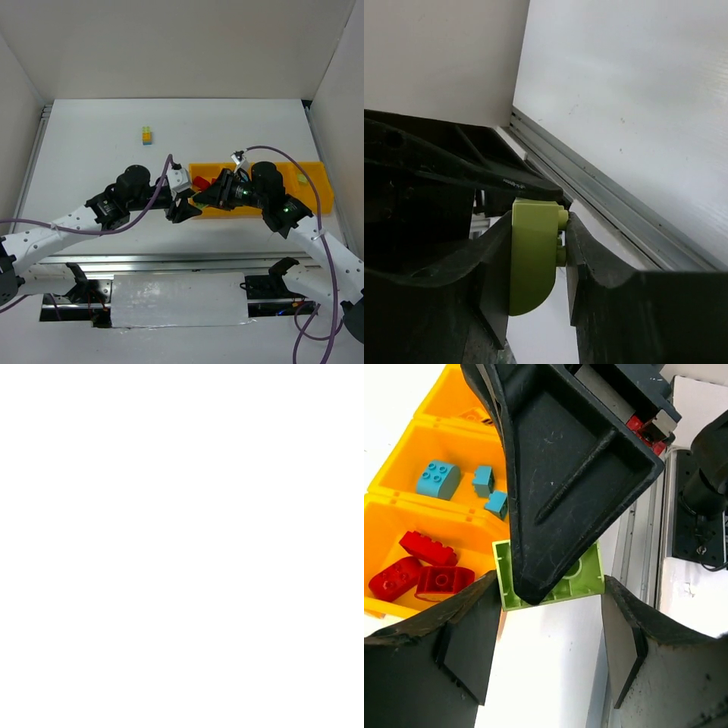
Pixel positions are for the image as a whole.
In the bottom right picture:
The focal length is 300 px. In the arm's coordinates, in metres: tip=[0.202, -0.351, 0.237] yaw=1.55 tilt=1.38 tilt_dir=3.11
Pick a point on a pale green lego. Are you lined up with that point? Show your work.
Pale green lego: pixel (585, 578)
Going straight down, the gripper lands at: (551, 581)
Error right in the picture ≈ 0.015 m
Error up in the picture ≈ -0.004 m
Picture right, in the arm's axes = (cos(yaw), sin(yaw)) = (cos(1.55), sin(1.55)) = (0.021, 1.000)
Picture up, in the arm's axes = (-sin(yaw), cos(yaw)) = (-1.000, 0.021)
Move = error right × picture right + error up × picture up = 0.015 × (0.021, 1.000) + (-0.004) × (-1.000, 0.021) = (0.004, 0.015) m
Target = tip + move = (0.202, -0.351) + (0.004, 0.015) = (0.206, -0.336) m
Distance to move = √(0.004² + 0.015²) = 0.016 m
Lined up (within 0.02 m)? 0.016 < 0.02, so yes
